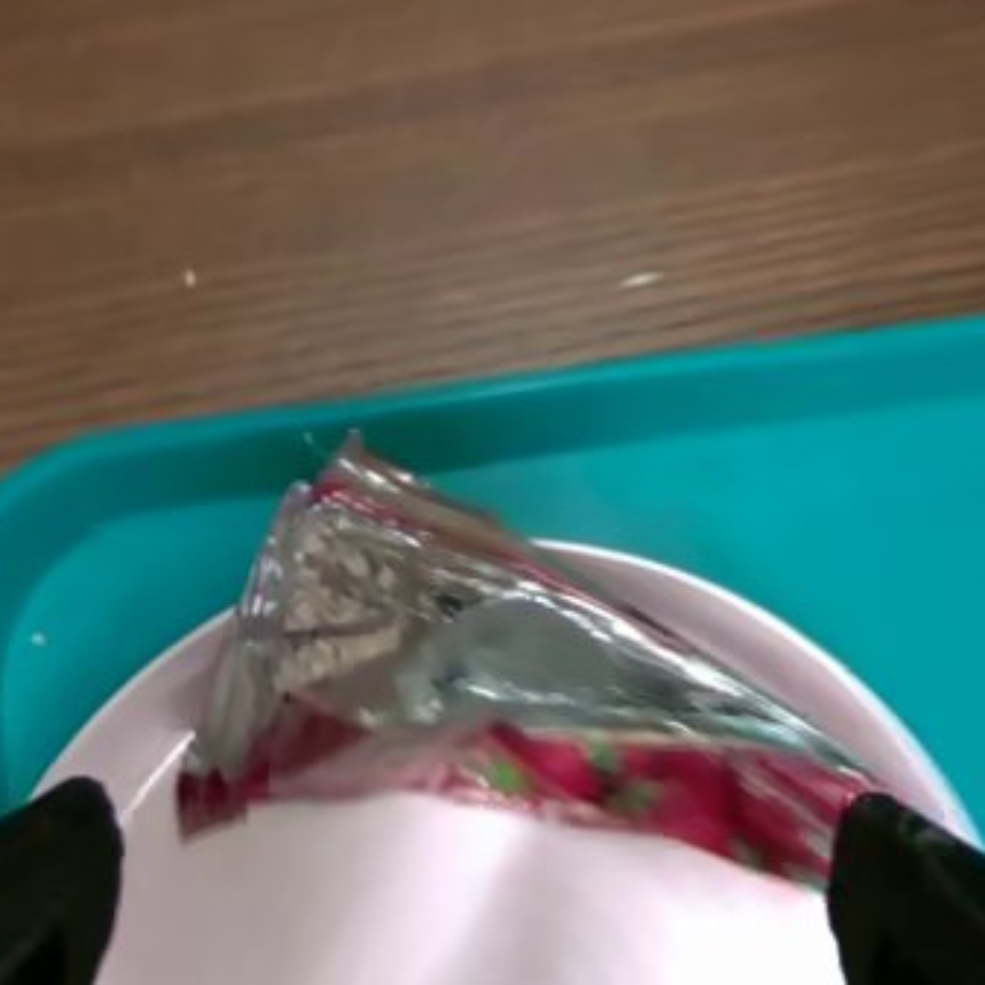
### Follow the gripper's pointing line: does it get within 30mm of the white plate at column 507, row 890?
no

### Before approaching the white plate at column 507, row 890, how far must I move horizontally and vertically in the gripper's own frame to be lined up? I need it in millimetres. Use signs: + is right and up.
(6, -72)

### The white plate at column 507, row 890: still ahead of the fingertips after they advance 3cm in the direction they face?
yes

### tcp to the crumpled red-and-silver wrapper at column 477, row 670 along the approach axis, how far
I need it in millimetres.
54

